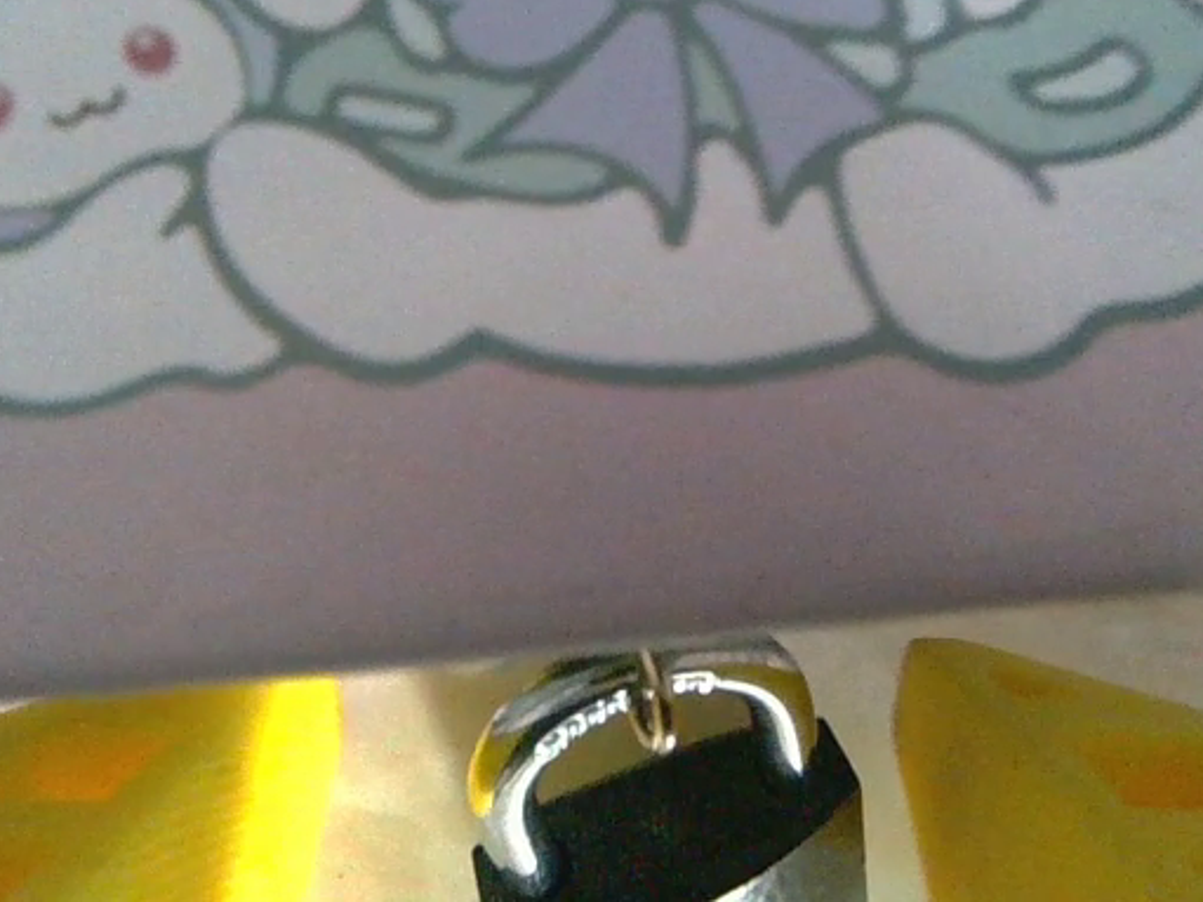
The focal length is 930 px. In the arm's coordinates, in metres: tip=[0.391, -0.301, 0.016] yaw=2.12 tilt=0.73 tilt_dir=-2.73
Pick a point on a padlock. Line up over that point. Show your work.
Padlock: at (745, 813)
Where the gripper would land: (635, 679)
Gap right in the image ≈ 0.011 m
Gap up in the image ≈ -0.013 m
Image right, in the arm's axes = (cos(yaw), sin(yaw)) = (cos(2.12), sin(2.12)) = (-0.522, 0.853)
Image up, in the arm's axes = (-sin(yaw), cos(yaw)) = (-0.853, -0.522)
Move = gap right × image right + gap up × image up = 0.011 × (-0.522, 0.853) + (-0.013) × (-0.853, -0.522) = (0.005, 0.016) m
New position = tip + move = (0.391, -0.301) + (0.005, 0.016) = (0.396, -0.285) m
Length of the move = √(0.005² + 0.016²) = 0.017 m
Already lined up (within 0.02 m)? 0.017 < 0.02, so yes
